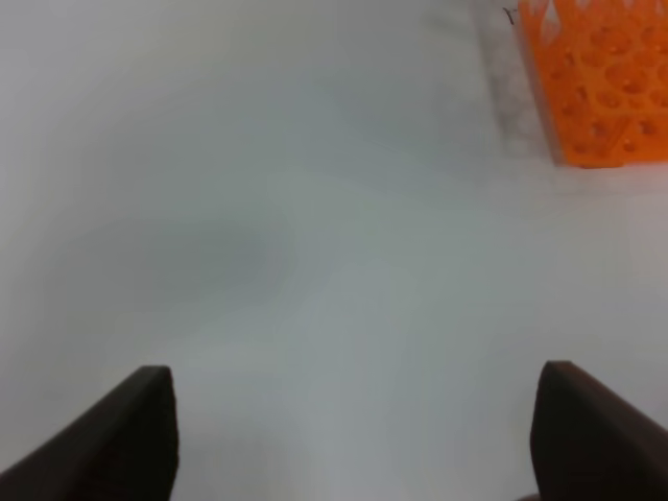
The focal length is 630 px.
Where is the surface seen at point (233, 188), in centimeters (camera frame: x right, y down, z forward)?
(-7.2, -4.5, 42.7)

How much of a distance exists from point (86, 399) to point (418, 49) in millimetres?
350

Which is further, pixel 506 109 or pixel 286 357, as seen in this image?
pixel 506 109

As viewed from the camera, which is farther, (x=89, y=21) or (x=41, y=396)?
(x=89, y=21)

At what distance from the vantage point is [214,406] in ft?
1.158

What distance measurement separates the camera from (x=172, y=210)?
415mm

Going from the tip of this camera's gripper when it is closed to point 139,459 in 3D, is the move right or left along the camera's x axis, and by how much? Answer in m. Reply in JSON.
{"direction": "left", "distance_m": 0.037}

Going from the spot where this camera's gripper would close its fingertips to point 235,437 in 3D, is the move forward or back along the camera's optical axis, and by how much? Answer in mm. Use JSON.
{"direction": "forward", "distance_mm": 221}

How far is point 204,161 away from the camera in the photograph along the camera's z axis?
0.437 metres

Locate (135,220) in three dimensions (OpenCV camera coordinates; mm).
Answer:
(-132, -22, 410)

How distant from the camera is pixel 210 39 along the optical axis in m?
0.497

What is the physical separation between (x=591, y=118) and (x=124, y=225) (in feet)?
0.993

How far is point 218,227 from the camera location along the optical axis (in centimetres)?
41.1

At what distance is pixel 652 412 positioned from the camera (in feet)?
1.201

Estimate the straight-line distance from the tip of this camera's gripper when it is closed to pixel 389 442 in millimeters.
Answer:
238

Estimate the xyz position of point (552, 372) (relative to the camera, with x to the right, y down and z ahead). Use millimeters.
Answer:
(39, 21, 116)

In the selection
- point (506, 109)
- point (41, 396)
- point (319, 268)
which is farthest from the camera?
point (506, 109)

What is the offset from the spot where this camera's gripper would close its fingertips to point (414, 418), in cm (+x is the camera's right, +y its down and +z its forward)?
(3.9, 6.2, 23.3)

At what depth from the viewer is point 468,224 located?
42.3cm

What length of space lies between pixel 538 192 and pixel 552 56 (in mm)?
108

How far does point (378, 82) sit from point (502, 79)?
0.097 m

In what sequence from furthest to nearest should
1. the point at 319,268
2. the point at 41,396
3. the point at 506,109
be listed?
the point at 506,109
the point at 319,268
the point at 41,396

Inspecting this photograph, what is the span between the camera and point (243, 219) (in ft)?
1.361

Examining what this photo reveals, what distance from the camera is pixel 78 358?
0.362 m

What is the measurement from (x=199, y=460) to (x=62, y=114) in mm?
266

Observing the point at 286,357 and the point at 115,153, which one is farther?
the point at 115,153

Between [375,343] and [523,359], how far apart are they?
0.088 m
